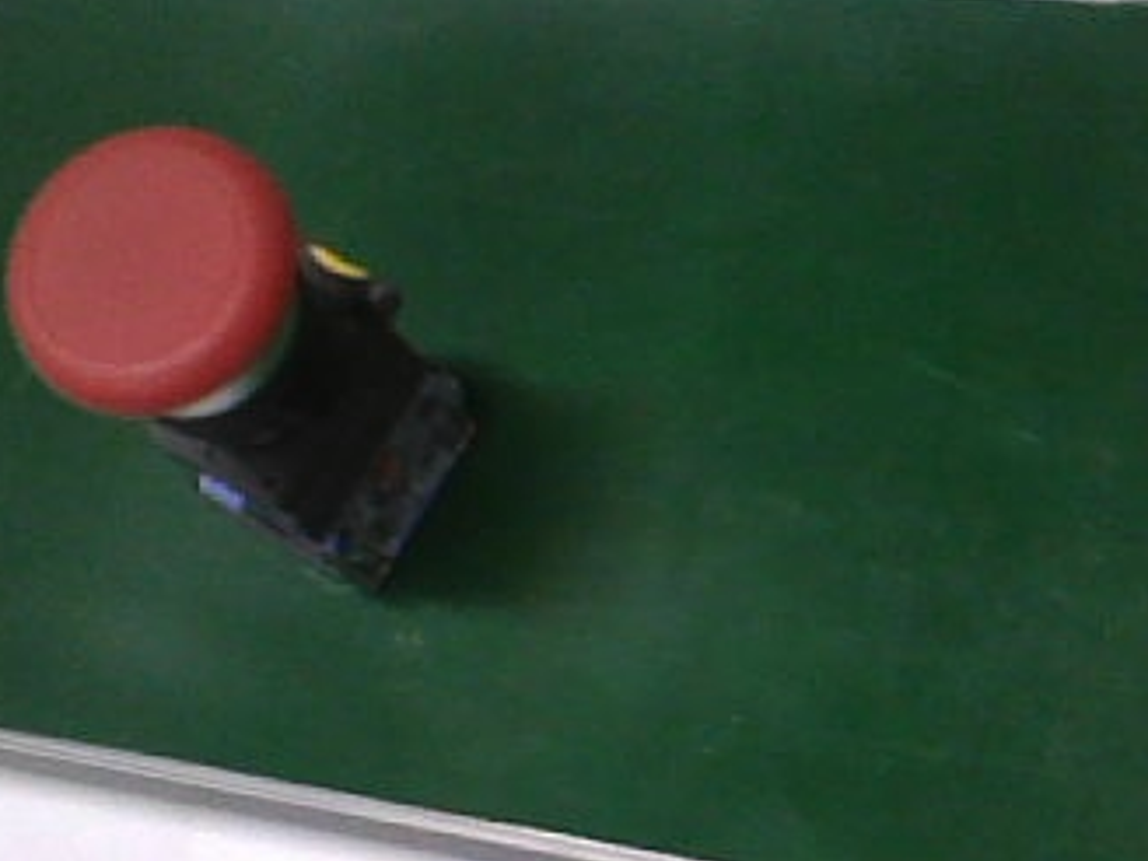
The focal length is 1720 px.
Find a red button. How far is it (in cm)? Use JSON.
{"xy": [152, 257], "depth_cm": 20.1}
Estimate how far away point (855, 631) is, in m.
0.262
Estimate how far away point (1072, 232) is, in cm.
26.9
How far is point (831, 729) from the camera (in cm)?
25.9
